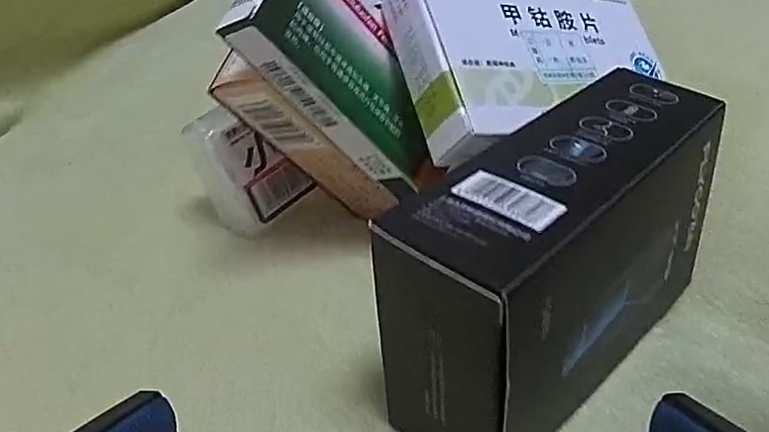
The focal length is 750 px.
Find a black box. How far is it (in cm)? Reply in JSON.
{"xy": [520, 275], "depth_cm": 16.8}
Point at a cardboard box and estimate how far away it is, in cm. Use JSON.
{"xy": [488, 48], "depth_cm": 25.6}
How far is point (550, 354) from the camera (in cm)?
19.0
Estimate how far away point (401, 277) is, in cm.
18.4
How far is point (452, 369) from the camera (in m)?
0.188
